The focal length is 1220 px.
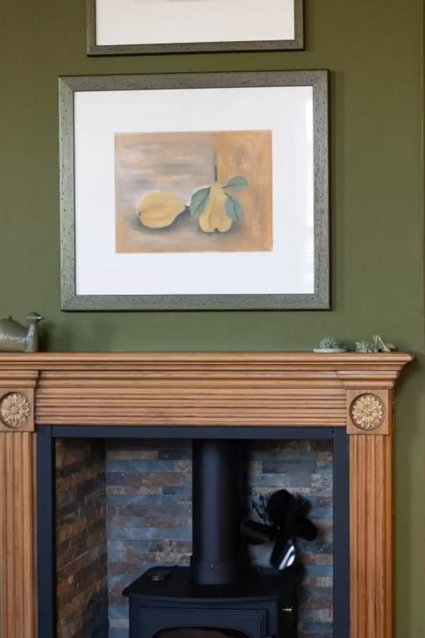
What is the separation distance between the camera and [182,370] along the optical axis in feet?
10.2

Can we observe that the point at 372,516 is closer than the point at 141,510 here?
Yes

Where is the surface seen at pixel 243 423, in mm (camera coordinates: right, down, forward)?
(78, 268, 3109)

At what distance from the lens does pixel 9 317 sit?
3.23 meters

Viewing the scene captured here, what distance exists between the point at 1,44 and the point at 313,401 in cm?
126

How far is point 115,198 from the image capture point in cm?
320

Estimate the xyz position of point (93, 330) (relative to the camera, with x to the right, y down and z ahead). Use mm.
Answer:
(-315, 30, 3219)

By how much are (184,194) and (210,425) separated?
23.9 inches

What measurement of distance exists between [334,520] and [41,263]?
102 centimetres

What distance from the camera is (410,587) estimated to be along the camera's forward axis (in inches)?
123

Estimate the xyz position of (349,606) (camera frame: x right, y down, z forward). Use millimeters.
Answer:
(349, 728, 3096)

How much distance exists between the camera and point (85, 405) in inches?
124

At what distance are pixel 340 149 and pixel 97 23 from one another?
2.36 feet

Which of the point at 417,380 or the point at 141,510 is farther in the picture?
the point at 141,510

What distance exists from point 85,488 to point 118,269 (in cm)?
70

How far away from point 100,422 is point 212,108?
2.85 ft

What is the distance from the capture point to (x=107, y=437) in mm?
3243

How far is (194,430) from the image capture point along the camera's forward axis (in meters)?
3.16

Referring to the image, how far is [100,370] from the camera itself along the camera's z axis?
312cm

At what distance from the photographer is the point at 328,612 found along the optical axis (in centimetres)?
358
